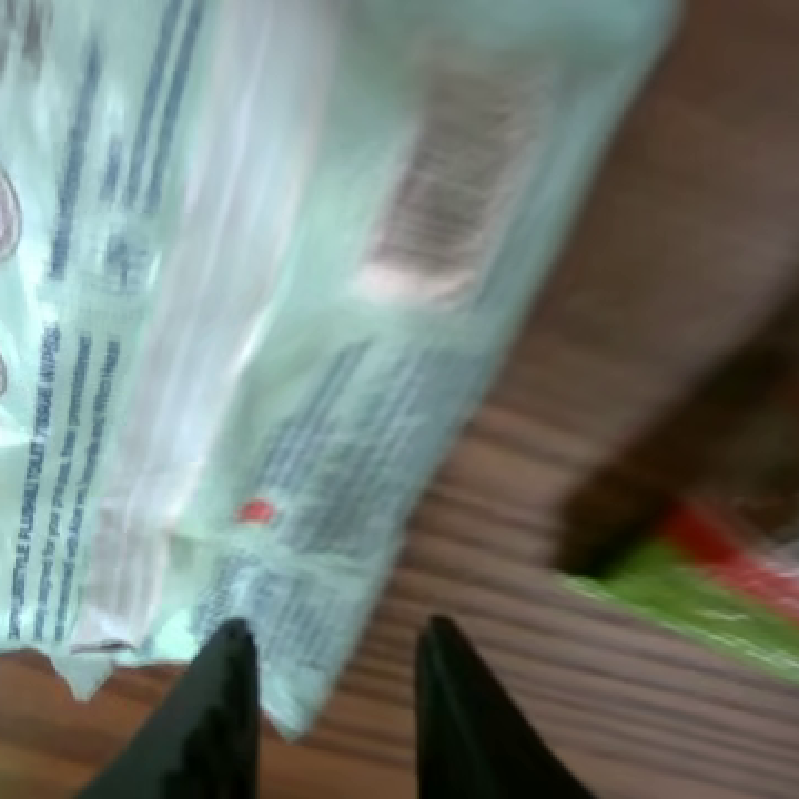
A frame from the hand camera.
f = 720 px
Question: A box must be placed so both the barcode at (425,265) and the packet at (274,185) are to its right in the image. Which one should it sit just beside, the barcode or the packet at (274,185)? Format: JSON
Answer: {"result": "the packet"}

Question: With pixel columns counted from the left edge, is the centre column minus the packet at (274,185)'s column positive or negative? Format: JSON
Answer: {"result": "positive"}

